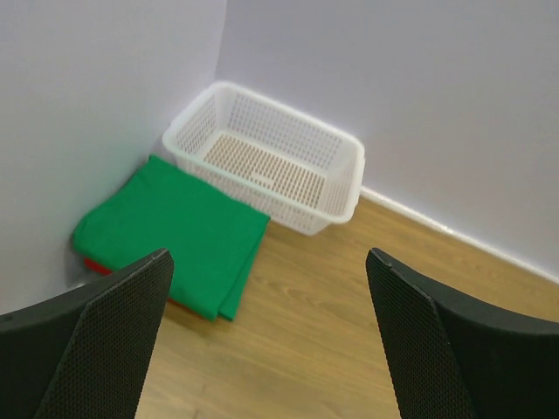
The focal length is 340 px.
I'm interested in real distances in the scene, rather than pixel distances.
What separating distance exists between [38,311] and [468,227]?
0.877 metres

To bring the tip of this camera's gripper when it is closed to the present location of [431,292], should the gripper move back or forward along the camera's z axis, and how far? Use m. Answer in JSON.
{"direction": "back", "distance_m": 0.056}

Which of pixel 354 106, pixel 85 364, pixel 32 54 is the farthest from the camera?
pixel 354 106

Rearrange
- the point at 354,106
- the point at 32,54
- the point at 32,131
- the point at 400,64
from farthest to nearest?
the point at 354,106
the point at 400,64
the point at 32,131
the point at 32,54

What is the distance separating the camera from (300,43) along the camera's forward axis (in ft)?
2.094

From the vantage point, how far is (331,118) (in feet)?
2.380

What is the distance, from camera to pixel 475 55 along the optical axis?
564 millimetres

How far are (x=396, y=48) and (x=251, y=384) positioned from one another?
591 mm

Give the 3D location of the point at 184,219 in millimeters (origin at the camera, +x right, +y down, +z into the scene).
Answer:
(-150, 9, 529)

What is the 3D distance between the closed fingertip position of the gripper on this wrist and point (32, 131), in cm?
30.0

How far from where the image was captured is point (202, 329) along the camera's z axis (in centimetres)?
49.1

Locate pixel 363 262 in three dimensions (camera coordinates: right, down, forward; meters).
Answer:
(0.159, 0.094, 0.663)

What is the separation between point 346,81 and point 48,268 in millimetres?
580

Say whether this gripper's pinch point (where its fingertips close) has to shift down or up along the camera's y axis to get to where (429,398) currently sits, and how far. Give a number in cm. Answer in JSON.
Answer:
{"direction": "down", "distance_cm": 2.9}

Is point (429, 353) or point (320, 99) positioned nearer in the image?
point (429, 353)

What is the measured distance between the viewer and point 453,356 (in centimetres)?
7.5

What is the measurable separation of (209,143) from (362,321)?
1.547 ft

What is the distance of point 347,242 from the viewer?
2.238 ft

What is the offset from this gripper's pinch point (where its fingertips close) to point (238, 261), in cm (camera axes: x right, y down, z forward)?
(-6.0, 5.4, 36.9)

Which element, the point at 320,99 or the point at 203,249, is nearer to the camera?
the point at 203,249

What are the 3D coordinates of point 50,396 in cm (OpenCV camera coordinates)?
(-4.9, 3.9, 7.2)

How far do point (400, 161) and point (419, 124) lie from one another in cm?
9.6

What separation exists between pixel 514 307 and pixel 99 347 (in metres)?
0.830

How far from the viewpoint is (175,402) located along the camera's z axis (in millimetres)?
425

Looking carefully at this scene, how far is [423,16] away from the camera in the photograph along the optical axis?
1.802 ft

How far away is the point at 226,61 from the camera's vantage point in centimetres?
70.8

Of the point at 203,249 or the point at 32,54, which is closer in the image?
the point at 32,54
